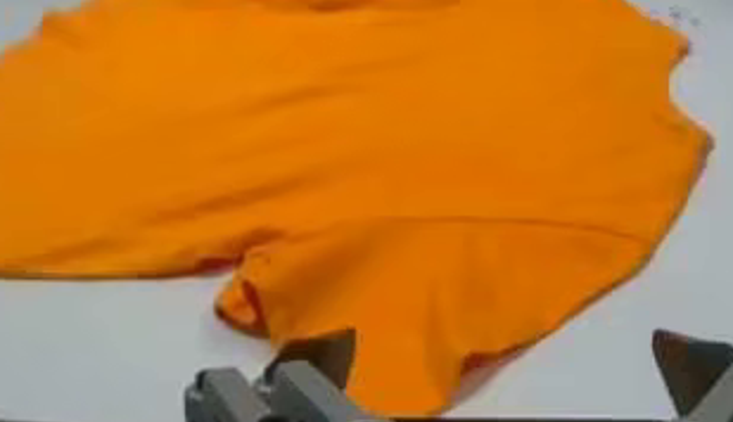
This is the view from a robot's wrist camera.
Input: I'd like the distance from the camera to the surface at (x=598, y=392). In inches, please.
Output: 11.7 inches.
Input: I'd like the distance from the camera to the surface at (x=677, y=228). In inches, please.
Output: 14.7 inches.
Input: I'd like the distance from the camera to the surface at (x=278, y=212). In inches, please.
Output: 16.7 inches.
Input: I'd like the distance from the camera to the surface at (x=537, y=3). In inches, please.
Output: 25.2 inches.
